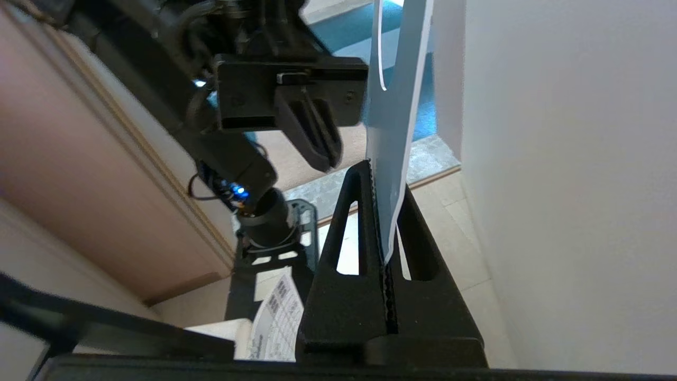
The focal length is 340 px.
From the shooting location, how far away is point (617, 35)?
1.059 feet

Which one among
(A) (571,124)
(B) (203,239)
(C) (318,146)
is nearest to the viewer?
(C) (318,146)

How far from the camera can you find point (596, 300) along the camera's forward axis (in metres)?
0.436

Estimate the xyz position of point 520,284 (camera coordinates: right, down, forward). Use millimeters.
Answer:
(396, 205, 743)

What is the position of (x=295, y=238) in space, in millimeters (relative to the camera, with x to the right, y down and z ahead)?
(-74, 81, 587)

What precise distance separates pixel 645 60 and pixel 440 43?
34.64 inches

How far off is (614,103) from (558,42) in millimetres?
135

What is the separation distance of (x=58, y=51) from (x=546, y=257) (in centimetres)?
102.6

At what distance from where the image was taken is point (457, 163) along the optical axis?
1.321 metres

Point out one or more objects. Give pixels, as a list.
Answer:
- card [393, 153]

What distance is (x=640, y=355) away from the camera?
36.5 cm

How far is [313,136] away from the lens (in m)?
0.211

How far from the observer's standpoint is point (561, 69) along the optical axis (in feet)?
1.426

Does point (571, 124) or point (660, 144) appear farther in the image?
point (571, 124)

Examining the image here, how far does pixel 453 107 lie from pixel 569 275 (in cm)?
79.0

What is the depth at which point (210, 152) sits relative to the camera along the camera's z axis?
17.35 inches

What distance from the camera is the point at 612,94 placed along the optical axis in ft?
1.125
